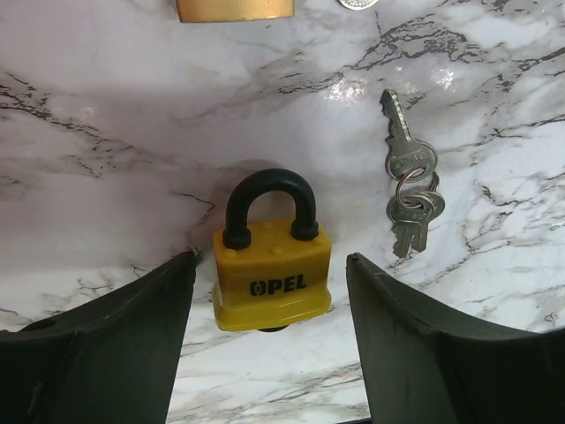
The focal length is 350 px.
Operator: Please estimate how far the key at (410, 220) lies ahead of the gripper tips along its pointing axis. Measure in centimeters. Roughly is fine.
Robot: 2
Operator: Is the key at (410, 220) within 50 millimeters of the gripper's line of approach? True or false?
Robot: false
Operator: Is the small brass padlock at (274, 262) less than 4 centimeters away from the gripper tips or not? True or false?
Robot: true
